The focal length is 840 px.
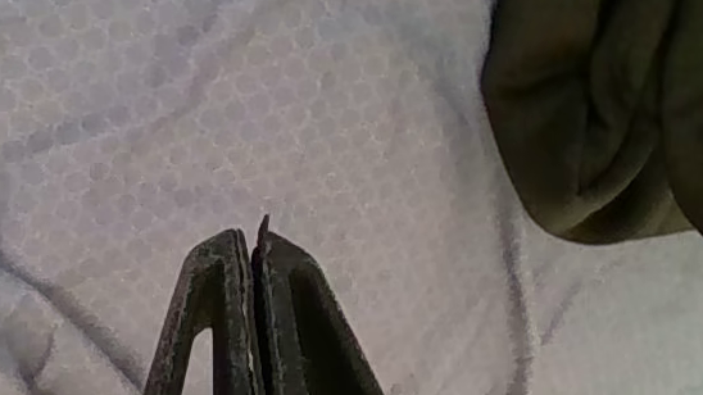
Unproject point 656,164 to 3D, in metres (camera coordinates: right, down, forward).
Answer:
(0.097, -0.009, 0.303)

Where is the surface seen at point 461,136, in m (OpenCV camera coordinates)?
(0.036, -0.020, 0.307)

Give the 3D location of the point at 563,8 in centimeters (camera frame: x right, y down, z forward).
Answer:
(6.2, -5.7, 28.2)

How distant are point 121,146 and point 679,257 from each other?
0.837ft

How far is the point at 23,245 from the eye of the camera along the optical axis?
0.24 m

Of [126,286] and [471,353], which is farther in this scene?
[471,353]

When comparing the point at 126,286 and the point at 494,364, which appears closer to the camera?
the point at 126,286

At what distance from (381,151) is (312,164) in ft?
0.08

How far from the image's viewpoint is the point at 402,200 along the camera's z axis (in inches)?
12.38

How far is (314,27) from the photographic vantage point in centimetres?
26.1

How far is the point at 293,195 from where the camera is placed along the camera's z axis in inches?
11.33

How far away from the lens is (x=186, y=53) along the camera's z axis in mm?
244

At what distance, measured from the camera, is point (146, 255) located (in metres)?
0.27

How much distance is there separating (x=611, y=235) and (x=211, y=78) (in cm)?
16.0

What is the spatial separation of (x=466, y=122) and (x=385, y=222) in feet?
0.15

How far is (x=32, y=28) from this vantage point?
0.22m

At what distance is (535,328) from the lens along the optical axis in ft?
1.23

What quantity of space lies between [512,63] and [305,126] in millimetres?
69

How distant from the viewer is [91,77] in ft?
0.76

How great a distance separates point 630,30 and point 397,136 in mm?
75

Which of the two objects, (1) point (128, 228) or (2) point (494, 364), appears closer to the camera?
(1) point (128, 228)
